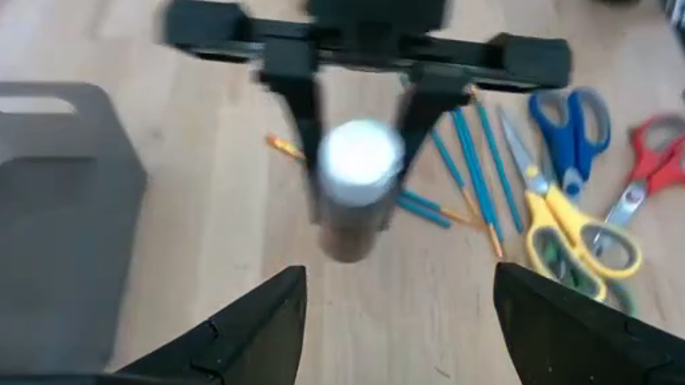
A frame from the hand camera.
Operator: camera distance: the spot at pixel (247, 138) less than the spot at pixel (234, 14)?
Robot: no
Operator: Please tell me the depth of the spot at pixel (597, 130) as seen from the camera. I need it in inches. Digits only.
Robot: 15.3
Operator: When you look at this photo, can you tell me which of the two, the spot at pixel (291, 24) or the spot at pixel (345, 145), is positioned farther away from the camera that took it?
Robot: spot at pixel (291, 24)
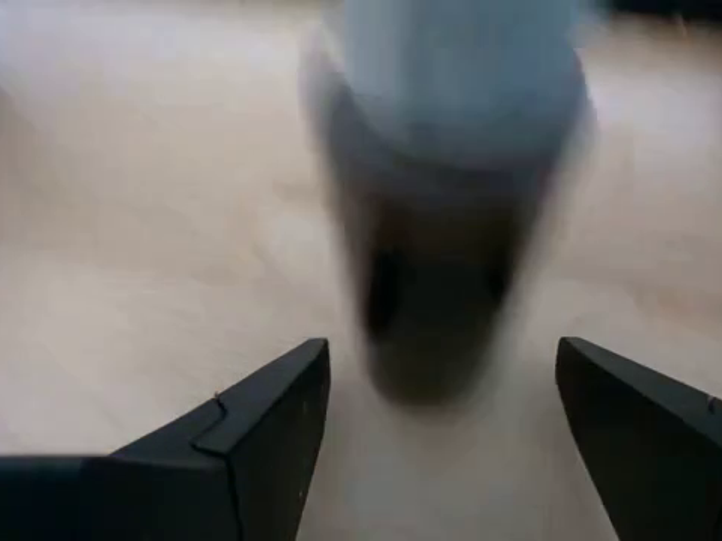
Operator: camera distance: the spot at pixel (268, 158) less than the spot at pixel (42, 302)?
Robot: no
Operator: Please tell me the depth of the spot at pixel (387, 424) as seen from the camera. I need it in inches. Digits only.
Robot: 4.4
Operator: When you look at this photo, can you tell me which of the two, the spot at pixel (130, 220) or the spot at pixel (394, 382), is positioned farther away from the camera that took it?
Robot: spot at pixel (130, 220)
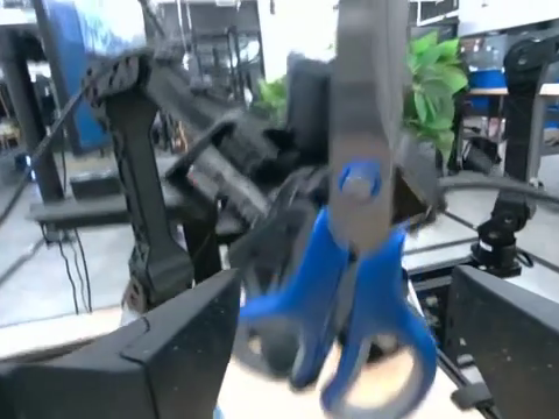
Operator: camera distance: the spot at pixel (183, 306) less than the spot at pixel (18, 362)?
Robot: yes
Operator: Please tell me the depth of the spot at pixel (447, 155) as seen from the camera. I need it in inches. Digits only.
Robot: 15.6
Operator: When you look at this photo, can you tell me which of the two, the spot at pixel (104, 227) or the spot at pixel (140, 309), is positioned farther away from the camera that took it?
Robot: spot at pixel (104, 227)
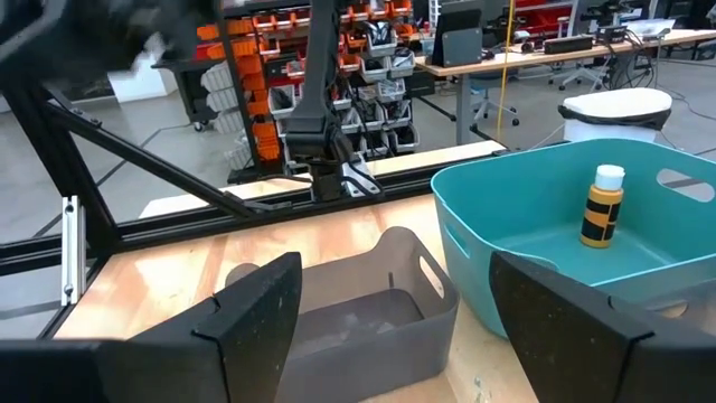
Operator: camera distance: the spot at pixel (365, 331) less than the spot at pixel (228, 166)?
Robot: yes
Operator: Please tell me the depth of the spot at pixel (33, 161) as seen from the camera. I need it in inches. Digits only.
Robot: 142.8
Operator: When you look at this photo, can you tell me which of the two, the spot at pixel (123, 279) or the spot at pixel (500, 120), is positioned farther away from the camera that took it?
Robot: spot at pixel (500, 120)
